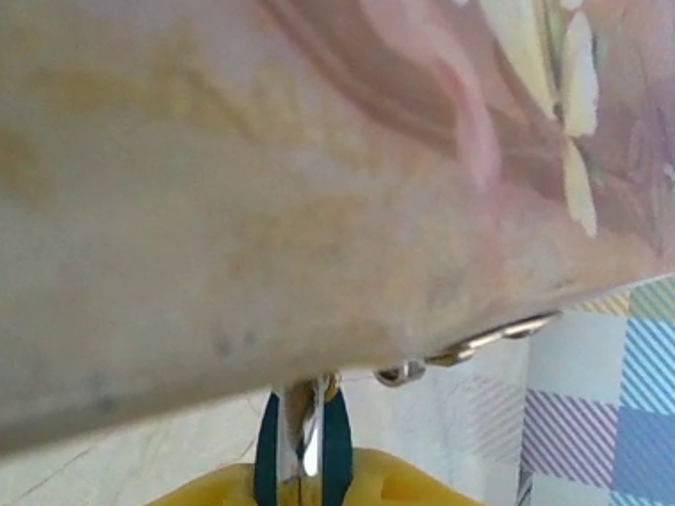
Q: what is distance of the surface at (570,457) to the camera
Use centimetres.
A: 71.1
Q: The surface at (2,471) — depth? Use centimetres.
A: 15.9
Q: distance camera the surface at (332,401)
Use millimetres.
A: 80
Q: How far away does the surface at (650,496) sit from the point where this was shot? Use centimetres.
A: 68.2
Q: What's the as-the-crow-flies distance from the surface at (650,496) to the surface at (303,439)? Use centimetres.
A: 70.7
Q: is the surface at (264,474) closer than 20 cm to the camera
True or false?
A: True
